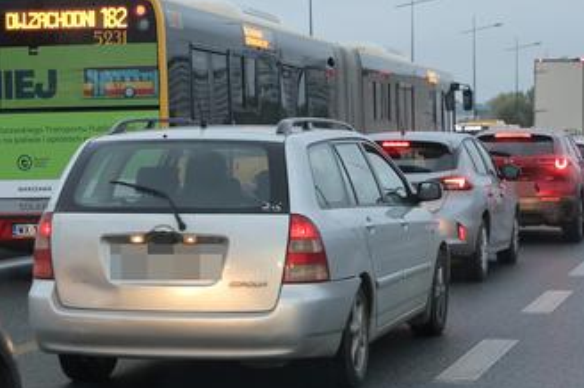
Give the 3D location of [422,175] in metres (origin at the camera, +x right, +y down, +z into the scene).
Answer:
(1.24, -0.18, 13.75)

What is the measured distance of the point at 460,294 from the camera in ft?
42.1

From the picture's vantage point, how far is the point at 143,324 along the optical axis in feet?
23.4

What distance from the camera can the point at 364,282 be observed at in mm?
7934

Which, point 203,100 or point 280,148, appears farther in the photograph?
point 203,100

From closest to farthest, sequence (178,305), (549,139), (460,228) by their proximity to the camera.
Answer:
(178,305)
(460,228)
(549,139)

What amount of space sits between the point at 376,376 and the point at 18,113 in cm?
681

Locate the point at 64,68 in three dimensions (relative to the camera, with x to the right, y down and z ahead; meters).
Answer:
(-2.18, -1.21, 14.01)

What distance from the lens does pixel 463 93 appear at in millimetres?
31260

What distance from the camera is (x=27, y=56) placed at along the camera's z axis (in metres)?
14.0

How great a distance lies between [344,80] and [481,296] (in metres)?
10.1

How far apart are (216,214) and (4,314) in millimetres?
4711

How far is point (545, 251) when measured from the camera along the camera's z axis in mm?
17866

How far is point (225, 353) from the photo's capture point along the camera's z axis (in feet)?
23.2

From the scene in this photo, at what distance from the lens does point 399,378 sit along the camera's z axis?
26.8ft

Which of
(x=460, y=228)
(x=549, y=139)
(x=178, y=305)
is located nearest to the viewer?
(x=178, y=305)

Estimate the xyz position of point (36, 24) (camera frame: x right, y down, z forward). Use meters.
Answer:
(-2.45, -1.63, 13.96)

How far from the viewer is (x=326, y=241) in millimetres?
7306

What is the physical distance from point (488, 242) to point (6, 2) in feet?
17.3

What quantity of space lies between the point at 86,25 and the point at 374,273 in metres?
6.65

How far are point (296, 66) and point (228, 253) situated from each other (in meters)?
12.3

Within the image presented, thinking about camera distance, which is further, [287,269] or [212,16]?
[212,16]

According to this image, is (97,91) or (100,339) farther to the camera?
(97,91)
